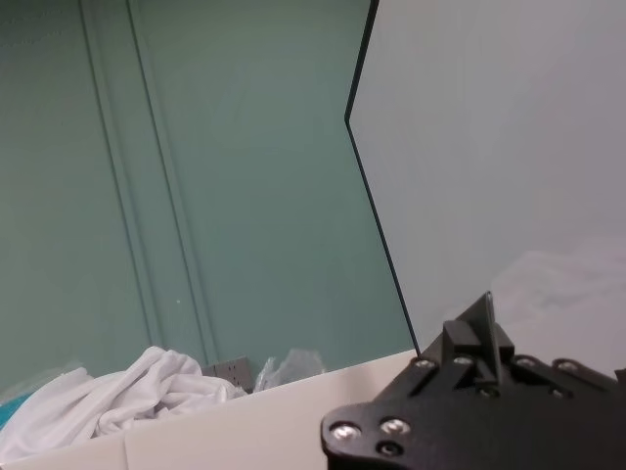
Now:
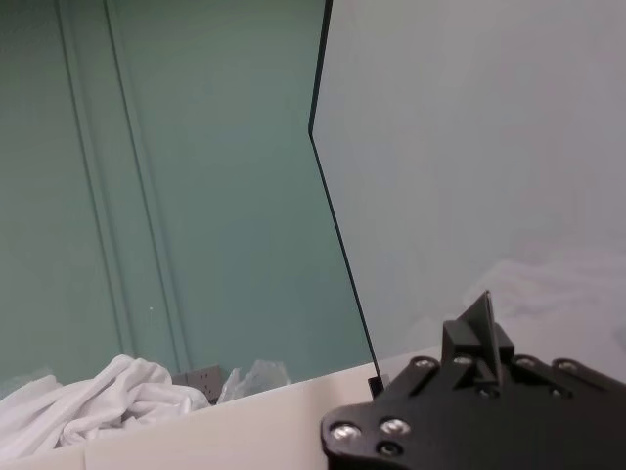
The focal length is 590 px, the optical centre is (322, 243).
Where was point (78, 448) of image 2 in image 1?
[117, 438]
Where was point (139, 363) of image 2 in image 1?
[170, 355]
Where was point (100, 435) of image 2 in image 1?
[135, 425]
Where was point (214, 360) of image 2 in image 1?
[242, 352]
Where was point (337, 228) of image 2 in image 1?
[375, 215]
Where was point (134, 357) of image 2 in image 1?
[165, 349]
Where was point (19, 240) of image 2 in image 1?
[46, 234]
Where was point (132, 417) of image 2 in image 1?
[165, 408]
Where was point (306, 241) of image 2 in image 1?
[330, 232]
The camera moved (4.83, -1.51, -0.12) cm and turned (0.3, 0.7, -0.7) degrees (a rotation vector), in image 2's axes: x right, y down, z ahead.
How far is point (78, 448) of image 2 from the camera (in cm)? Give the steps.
Match in image 1: (117, 438)
Lens distortion: small
Without the rotation = (117, 438) rotated by (-0.3, -0.7, 0.7) degrees = (106, 440)
Disparity in x = 106 - 78 = 28 px
Pixels from centre = 106 - 322 = -216 px
Depth = (focal length · move right - pixels from centre · move ahead) / disparity = (590 · 4.83 - (-216) · (-0.12)) / 28 = (2849.7 - 25.92) / 28 = 2823.78 / 28 = 100.8 cm
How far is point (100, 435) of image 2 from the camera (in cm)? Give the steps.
Match in image 1: (135, 425)
Lens distortion: small
Without the rotation = (135, 425) rotated by (-0.3, -0.7, 0.7) degrees = (124, 427)
Disparity in x = 124 - 100 = 24 px
Pixels from centre = 124 - 322 = -198 px
Depth = (focal length · move right - pixels from centre · move ahead) / disparity = (590 · 4.83 - (-198) · (-0.12)) / 24 = (2849.7 - 23.76) / 24 = 2825.94 / 24 = 117.7 cm
